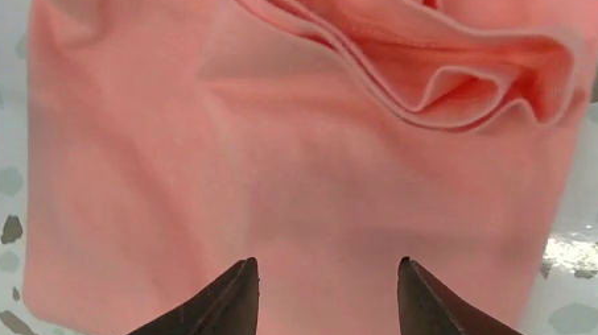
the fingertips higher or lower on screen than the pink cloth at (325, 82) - lower
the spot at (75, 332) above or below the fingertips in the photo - below
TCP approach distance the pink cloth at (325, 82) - 2.9 inches
